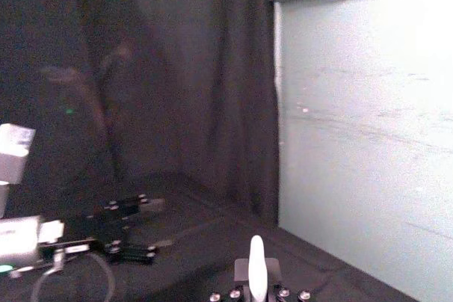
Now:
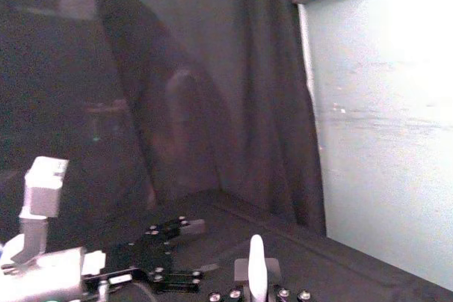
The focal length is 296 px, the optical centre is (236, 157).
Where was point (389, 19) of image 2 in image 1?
[354, 31]
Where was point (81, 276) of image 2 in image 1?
[38, 243]
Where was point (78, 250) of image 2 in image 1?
[36, 218]
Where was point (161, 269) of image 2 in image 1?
[118, 242]
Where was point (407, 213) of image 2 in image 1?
[350, 210]
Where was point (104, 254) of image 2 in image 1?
[62, 224]
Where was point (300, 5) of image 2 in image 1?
[277, 4]
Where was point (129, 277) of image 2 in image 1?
[86, 247]
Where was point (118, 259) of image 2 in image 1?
[76, 230]
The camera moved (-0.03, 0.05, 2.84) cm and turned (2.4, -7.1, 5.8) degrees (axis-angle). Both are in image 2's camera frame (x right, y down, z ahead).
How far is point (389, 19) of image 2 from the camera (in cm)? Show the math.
Same point in image 1: (354, 31)
Lens distortion: small
Without the rotation = (354, 31) rotated by (-2.4, 7.1, -5.8) degrees = (383, 25)
Disparity in x = 383 - 389 = -6 px, too small to triangulate
Depth: about 63.8 cm
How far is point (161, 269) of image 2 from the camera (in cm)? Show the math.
Same point in image 1: (118, 242)
Lens distortion: small
Without the rotation = (118, 242) rotated by (-2.4, 7.1, -5.8) degrees = (167, 261)
Disparity in y = 261 - 269 = -8 px, too small to triangulate
Depth: about 34.5 cm
